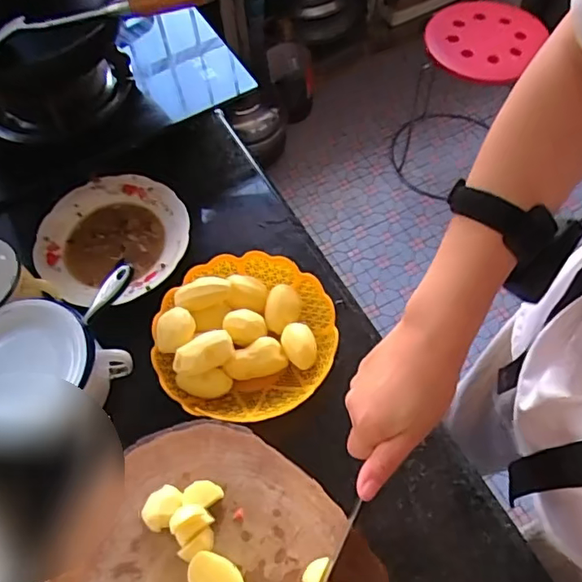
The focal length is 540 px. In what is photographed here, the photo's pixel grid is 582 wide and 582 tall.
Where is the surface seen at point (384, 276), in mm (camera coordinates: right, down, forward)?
(270, -43, 1561)

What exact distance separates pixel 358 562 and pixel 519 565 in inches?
6.97

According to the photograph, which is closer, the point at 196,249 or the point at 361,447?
the point at 361,447

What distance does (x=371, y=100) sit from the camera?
177.7 cm

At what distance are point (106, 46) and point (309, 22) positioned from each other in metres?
1.13

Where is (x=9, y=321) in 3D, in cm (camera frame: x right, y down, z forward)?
(-30.7, 3.3, 57.5)

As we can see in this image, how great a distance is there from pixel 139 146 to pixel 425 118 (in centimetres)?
130.1

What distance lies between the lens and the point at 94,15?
592mm

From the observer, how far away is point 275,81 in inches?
69.32

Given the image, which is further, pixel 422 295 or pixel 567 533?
pixel 567 533

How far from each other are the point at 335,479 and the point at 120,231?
0.41 metres

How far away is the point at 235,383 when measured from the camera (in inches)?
24.17

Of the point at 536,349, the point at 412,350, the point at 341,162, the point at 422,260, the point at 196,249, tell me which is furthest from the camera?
the point at 341,162

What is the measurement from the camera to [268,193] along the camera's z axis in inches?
29.76

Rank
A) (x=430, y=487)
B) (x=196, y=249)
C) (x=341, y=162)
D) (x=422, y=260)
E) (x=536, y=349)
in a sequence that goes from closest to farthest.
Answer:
(x=536, y=349) → (x=430, y=487) → (x=196, y=249) → (x=422, y=260) → (x=341, y=162)

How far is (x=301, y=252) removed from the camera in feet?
2.33

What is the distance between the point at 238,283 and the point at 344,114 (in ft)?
4.31

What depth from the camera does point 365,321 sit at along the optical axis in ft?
2.18

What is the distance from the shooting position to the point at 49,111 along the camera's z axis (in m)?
0.67

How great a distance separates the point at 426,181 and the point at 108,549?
1.47 meters

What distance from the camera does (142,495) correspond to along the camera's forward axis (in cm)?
51.1

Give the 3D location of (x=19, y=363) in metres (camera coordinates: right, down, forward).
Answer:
(-0.293, 0.078, 0.570)

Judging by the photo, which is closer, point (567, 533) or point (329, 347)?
point (567, 533)
